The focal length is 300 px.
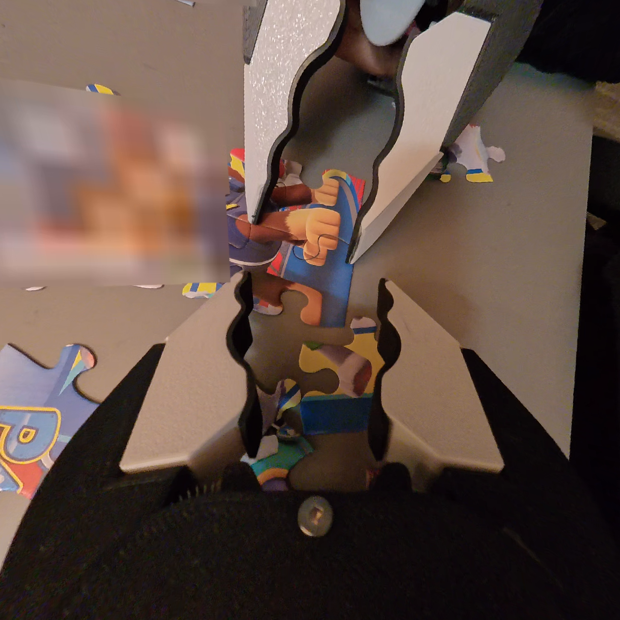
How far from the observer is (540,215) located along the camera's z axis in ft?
0.643

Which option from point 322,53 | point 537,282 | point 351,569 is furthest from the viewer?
point 537,282

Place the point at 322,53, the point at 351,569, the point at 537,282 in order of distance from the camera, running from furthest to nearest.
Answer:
the point at 537,282 → the point at 322,53 → the point at 351,569

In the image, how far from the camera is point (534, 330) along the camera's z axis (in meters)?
0.175

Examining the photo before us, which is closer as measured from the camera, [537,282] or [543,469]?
[543,469]

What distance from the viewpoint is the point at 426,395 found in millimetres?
75

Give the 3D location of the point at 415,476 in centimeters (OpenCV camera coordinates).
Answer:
(2.4, 3.7, 6.7)

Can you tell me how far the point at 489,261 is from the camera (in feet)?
0.595

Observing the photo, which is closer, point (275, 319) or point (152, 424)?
point (152, 424)

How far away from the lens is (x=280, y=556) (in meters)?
0.046

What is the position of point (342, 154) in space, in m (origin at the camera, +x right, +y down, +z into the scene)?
(0.020, -0.095, 0.183)

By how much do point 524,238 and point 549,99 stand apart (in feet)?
0.420

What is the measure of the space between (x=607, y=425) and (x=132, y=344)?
250 millimetres

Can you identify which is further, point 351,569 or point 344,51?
point 344,51

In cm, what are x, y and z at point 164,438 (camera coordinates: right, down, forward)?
(-3.1, 2.8, 6.7)

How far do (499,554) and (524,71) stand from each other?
1.040 ft

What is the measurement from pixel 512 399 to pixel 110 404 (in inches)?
3.88

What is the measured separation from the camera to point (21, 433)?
0.414ft

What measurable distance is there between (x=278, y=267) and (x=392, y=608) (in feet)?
0.450

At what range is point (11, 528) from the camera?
11.9 cm

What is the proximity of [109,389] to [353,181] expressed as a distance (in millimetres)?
165

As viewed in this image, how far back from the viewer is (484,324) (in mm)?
171

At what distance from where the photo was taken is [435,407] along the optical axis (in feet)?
0.238
